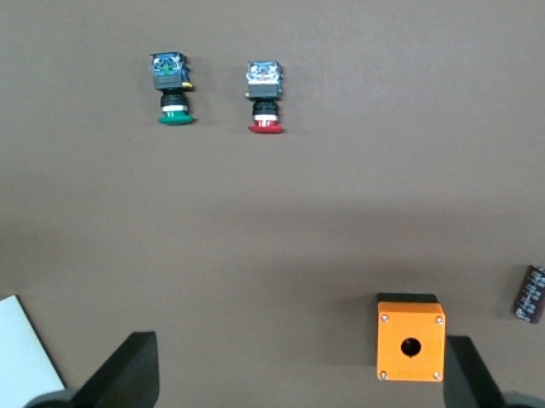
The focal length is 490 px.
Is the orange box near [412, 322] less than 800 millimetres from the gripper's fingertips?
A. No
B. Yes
B.
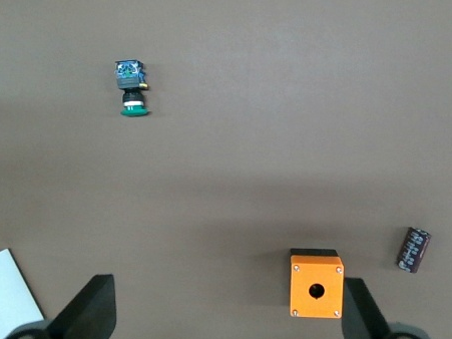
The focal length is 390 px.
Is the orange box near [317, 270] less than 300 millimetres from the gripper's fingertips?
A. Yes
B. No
B.
